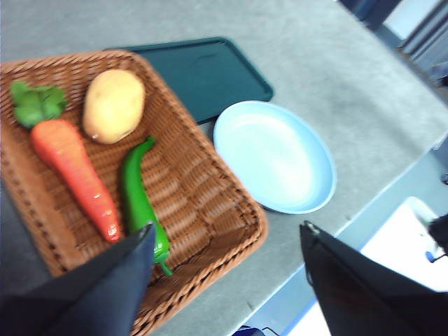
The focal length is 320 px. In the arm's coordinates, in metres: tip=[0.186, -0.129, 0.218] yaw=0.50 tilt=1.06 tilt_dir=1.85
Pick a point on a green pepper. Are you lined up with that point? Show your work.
Green pepper: at (136, 198)
Going straight down, the gripper lands at: (160, 315)
Error right in the picture ≈ -0.033 m
Error up in the picture ≈ 0.110 m
Picture right, in the arm's axes = (cos(yaw), sin(yaw)) = (cos(0.50), sin(0.50)) = (0.878, 0.479)
Picture up, in the arm's axes = (-sin(yaw), cos(yaw)) = (-0.479, 0.878)
Move = error right × picture right + error up × picture up = -0.033 × (0.878, 0.479) + 0.110 × (-0.479, 0.878) = (-0.082, 0.081) m
New position = tip + move = (0.186, -0.129) + (-0.082, 0.081) = (0.104, -0.048) m
Length of the move = √((-0.082)² + 0.081²) = 0.115 m
Lined up (within 0.02 m)? 0.115 ≥ 0.02, so no
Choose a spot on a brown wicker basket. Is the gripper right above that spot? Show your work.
Brown wicker basket: at (203, 211)
Going straight down, the gripper lands at: (160, 315)
Error right in the picture ≈ 0.043 m
Error up in the picture ≈ 0.125 m
Picture right, in the arm's axes = (cos(yaw), sin(yaw)) = (cos(0.50), sin(0.50)) = (0.878, 0.479)
Picture up, in the arm's axes = (-sin(yaw), cos(yaw)) = (-0.479, 0.878)
Move = error right × picture right + error up × picture up = 0.043 × (0.878, 0.479) + 0.125 × (-0.479, 0.878) = (-0.022, 0.130) m
New position = tip + move = (0.186, -0.129) + (-0.022, 0.130) = (0.164, 0.001) m
Length of the move = √((-0.022)² + 0.130²) = 0.132 m
Lined up (within 0.02 m)? 0.132 ≥ 0.02, so no
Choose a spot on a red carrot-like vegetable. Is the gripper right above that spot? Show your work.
Red carrot-like vegetable: at (75, 176)
Going straight down, the gripper lands at: (160, 315)
Error right in the picture ≈ -0.091 m
Error up in the picture ≈ 0.119 m
Picture right, in the arm's axes = (cos(yaw), sin(yaw)) = (cos(0.50), sin(0.50)) = (0.878, 0.479)
Picture up, in the arm's axes = (-sin(yaw), cos(yaw)) = (-0.479, 0.878)
Move = error right × picture right + error up × picture up = -0.091 × (0.878, 0.479) + 0.119 × (-0.479, 0.878) = (-0.137, 0.061) m
New position = tip + move = (0.186, -0.129) + (-0.137, 0.061) = (0.049, -0.068) m
Length of the move = √((-0.137)² + 0.061²) = 0.150 m
Lined up (within 0.02 m)? 0.150 ≥ 0.02, so no
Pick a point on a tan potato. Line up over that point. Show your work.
Tan potato: at (114, 105)
Going straight down, the gripper lands at: (160, 315)
Error right in the picture ≈ -0.076 m
Error up in the picture ≈ 0.198 m
Picture right, in the arm's axes = (cos(yaw), sin(yaw)) = (cos(0.50), sin(0.50)) = (0.878, 0.479)
Picture up, in the arm's axes = (-sin(yaw), cos(yaw)) = (-0.479, 0.878)
Move = error right × picture right + error up × picture up = -0.076 × (0.878, 0.479) + 0.198 × (-0.479, 0.878) = (-0.162, 0.137) m
New position = tip + move = (0.186, -0.129) + (-0.162, 0.137) = (0.024, 0.008) m
Length of the move = √((-0.162)² + 0.137²) = 0.212 m
Lined up already (within 0.02 m)? 0.212 ≥ 0.02, so no
